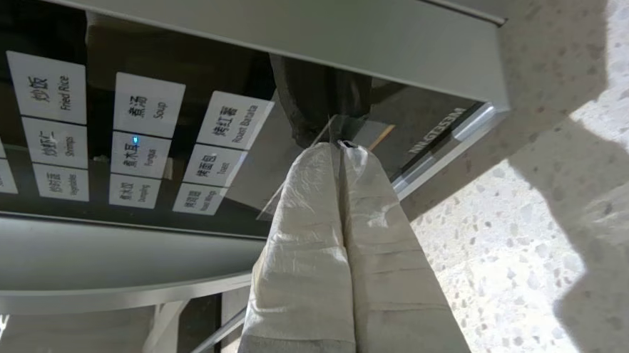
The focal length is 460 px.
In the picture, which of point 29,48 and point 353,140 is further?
point 353,140

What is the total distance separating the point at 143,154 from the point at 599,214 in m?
0.12

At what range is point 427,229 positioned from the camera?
18.3 cm

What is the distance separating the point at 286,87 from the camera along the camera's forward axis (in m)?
0.10

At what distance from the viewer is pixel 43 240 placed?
5.67 inches

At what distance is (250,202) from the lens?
150 mm

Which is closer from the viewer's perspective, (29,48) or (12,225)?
(29,48)

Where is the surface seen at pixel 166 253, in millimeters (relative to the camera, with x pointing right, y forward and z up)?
(-53, 160, -28)

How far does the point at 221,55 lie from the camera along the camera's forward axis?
91 millimetres

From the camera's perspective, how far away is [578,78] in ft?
0.43

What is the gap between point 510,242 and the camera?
0.14m

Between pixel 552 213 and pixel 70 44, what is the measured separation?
128 mm

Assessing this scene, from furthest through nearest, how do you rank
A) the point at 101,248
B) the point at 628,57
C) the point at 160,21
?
the point at 101,248
the point at 628,57
the point at 160,21

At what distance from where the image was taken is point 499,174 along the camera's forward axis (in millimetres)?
153

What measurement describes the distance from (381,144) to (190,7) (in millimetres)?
62

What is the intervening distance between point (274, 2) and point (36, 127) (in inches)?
2.51

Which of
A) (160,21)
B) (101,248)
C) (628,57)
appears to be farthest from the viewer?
(101,248)

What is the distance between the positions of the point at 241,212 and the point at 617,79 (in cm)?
11.5

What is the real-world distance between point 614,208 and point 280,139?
0.279ft

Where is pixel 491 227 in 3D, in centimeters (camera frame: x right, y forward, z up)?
(5.8, 15.2, -1.7)

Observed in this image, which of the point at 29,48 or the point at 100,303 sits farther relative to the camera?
the point at 100,303

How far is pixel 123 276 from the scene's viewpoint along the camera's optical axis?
0.15 meters

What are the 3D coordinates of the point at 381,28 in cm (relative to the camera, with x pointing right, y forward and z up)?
(1.5, 10.3, 3.3)
